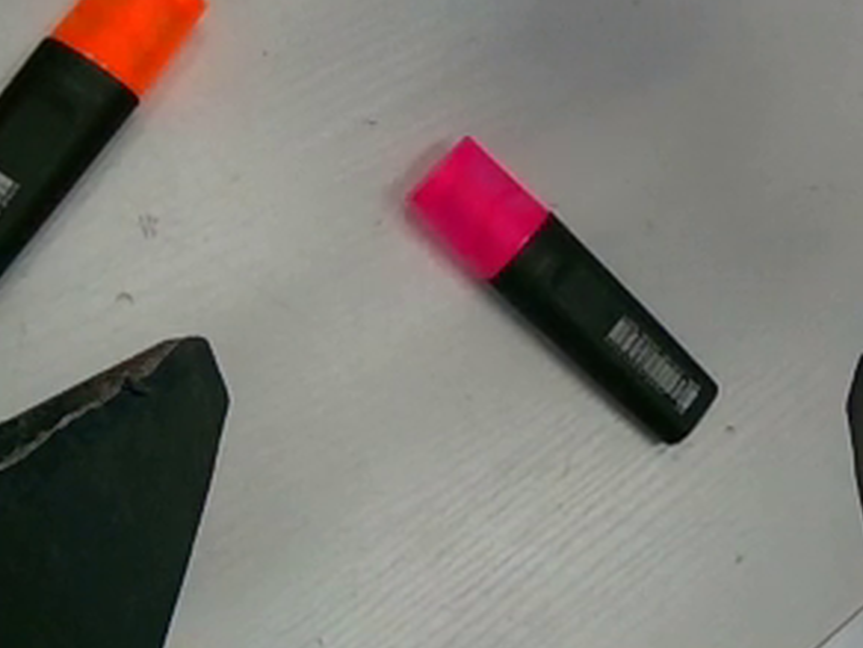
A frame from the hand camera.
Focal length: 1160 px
(1) Would taping a card over the right half of the image leave the orange-capped highlighter near <125, 31> mostly uncovered?
Options: no | yes
Solution: yes
(2) If the robot turned its wrist camera as little as possible so that the orange-capped highlighter near <125, 31> ended up dead centre, would it turn right or left?
Options: right | left
Solution: left
